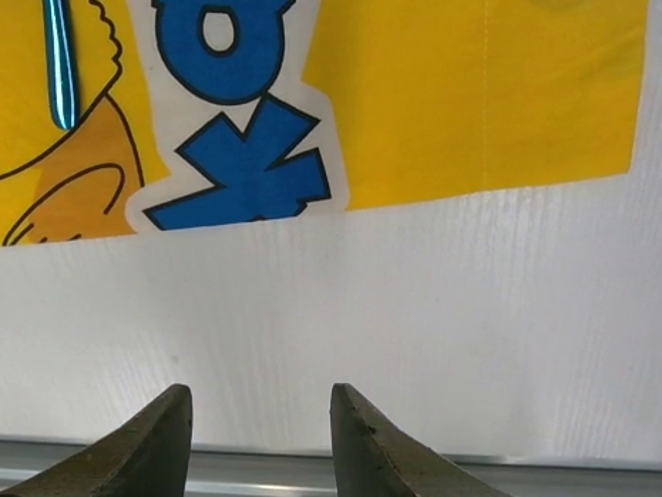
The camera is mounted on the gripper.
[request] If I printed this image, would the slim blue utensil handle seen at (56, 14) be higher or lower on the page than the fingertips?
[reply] Higher.
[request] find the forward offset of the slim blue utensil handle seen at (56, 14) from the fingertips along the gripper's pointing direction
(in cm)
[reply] 11.3 cm.
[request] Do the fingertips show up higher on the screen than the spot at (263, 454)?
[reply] Yes.
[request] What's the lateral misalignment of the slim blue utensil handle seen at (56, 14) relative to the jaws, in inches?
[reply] Left 2.7 in.
